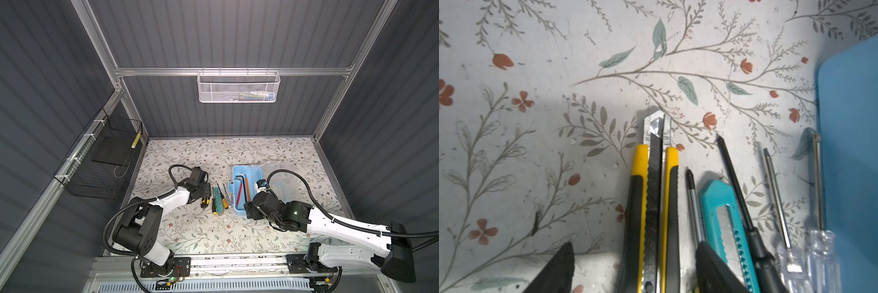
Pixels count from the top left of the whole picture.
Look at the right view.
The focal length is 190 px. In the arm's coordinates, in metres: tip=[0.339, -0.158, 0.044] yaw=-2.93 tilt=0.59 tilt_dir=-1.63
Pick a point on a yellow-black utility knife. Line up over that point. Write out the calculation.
Yellow-black utility knife: pixel (653, 198)
Where the gripper would land: (627, 240)
Gap right in the picture ~ 0.018 m
Gap up in the picture ~ 0.022 m
Picture right, in the arm's axes = (cos(yaw), sin(yaw)) = (cos(-2.93), sin(-2.93)) = (-0.978, -0.210)
Picture up, in the arm's axes = (-sin(yaw), cos(yaw)) = (0.210, -0.978)
Move = gap right * picture right + gap up * picture up = 0.018 * (-0.978, -0.210) + 0.022 * (0.210, -0.978) = (-0.013, -0.025) m
Goal = tip + move = (0.339, -0.158) + (-0.013, -0.025) = (0.326, -0.183) m
Length of the move = sqrt((-0.013)**2 + (-0.025)**2) = 0.028 m
Already lined up (within 0.02 m)? 0.028 >= 0.02, so no
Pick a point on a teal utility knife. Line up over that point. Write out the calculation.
Teal utility knife: pixel (723, 218)
Where the gripper would land: (627, 240)
Gap right in the picture ~ 0.069 m
Gap up in the picture ~ 0.007 m
Picture right, in the arm's axes = (cos(yaw), sin(yaw)) = (cos(-2.93), sin(-2.93)) = (-0.978, -0.210)
Picture up, in the arm's axes = (-sin(yaw), cos(yaw)) = (0.210, -0.978)
Move = gap right * picture right + gap up * picture up = 0.069 * (-0.978, -0.210) + 0.007 * (0.210, -0.978) = (-0.066, -0.021) m
Goal = tip + move = (0.339, -0.158) + (-0.066, -0.021) = (0.273, -0.179) m
Length of the move = sqrt((-0.066)**2 + (-0.021)**2) = 0.069 m
Already lined up (within 0.02 m)? 0.069 >= 0.02, so no
